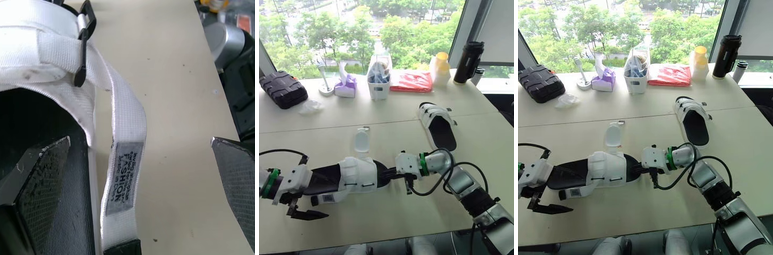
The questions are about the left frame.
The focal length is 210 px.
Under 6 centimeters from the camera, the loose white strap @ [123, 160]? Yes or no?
No.
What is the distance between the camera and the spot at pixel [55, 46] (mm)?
Close to 100 millimeters.
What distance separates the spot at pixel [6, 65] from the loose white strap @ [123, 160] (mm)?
Around 65 millimeters, point to point.
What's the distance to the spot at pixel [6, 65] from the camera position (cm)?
I'd estimate 8.8 centimeters.
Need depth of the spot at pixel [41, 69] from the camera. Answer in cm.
Looks like 9.1 centimeters.
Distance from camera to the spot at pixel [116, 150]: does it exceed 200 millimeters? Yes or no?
No.
